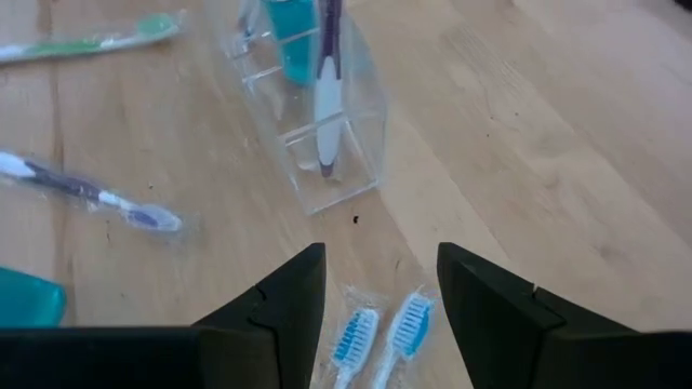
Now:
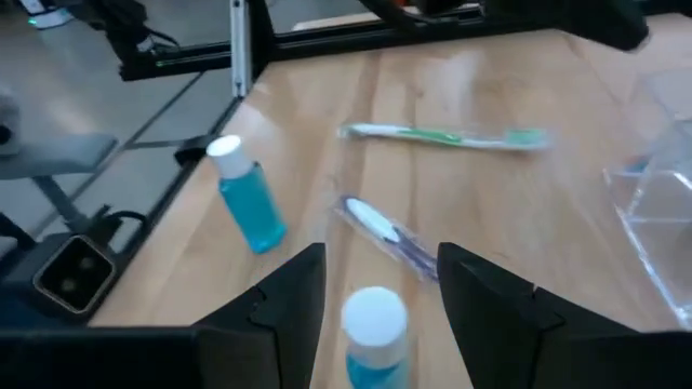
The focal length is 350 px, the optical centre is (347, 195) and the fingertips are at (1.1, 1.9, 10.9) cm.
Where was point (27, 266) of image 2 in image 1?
out of view
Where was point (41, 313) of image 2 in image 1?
out of view
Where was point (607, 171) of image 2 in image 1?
[225, 44]
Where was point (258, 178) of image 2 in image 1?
out of view
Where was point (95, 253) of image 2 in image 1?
out of view
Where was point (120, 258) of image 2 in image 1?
out of view
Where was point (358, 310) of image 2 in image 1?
out of view
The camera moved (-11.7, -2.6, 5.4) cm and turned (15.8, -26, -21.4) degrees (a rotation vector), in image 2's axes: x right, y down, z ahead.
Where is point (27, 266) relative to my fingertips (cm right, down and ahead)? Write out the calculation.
Match in image 1: out of view, so can't triangulate
Depth by eye ≈ 22.8 cm
Right of the camera ≈ -21.2 cm
Down from the camera ≈ 4.7 cm
Offset = (right, down, depth) − fingertips = (-21.2, 4.7, 22.8) − (1.1, 1.9, 10.9) = (-22.3, 2.8, 11.9) cm
Would closing now pinch that exact spot? no
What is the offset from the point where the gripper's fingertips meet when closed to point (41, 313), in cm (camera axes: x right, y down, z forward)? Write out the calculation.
Match in image 1: out of view, so can't triangulate
Depth by eye ≈ 23.4 cm
Right of the camera ≈ -20.8 cm
Down from the camera ≈ 8.0 cm
Offset = (right, down, depth) − fingertips = (-20.8, 8.0, 23.4) − (1.1, 1.9, 10.9) = (-21.9, 6.1, 12.5) cm
Would closing now pinch that exact spot? no
